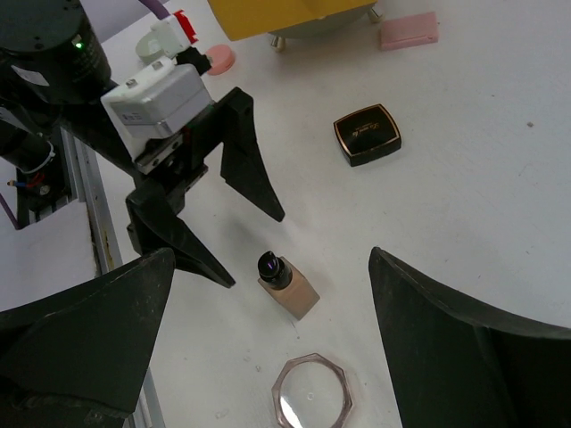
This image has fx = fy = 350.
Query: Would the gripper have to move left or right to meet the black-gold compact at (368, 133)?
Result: right
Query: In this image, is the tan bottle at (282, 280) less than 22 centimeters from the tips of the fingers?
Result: Yes.
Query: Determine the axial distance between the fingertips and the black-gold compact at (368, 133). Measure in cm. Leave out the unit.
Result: 25.0
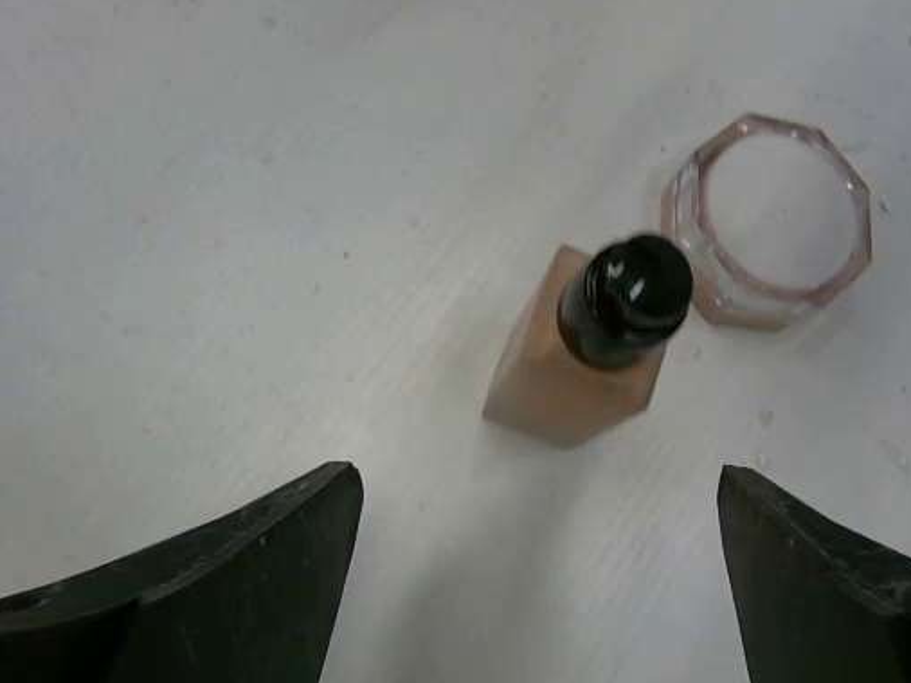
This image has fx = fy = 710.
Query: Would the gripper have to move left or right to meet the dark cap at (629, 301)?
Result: right
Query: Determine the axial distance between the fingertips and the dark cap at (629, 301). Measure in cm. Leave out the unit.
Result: 1.5
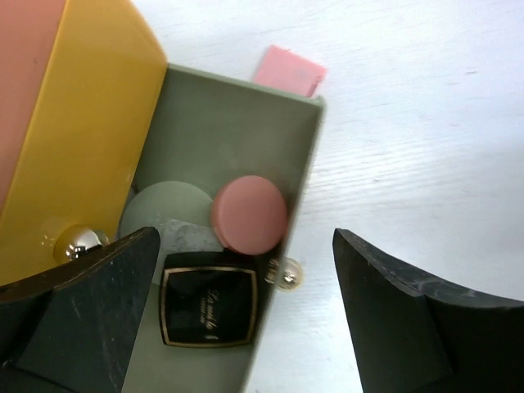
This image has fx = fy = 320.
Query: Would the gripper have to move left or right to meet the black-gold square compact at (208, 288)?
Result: left
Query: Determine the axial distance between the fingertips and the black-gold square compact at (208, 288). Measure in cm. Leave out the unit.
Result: 0.6
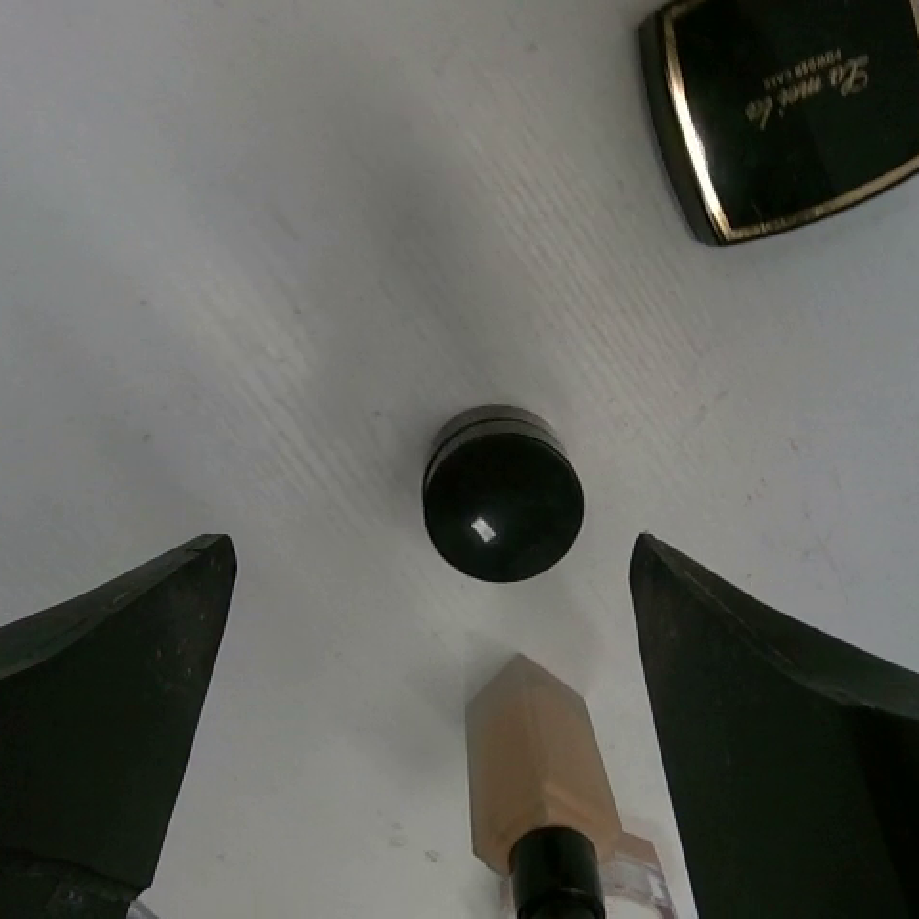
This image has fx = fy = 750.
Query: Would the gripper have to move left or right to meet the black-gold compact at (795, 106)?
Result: right
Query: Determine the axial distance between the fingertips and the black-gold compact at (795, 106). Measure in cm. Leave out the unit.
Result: 11.0
